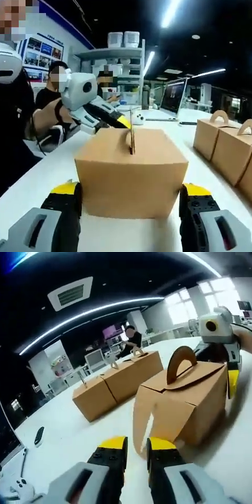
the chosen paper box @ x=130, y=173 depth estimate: 9 centimetres.
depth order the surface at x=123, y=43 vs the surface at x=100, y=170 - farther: The surface at x=123, y=43.
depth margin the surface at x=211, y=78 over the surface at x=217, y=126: 417 centimetres.
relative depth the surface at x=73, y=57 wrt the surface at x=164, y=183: 202 centimetres.
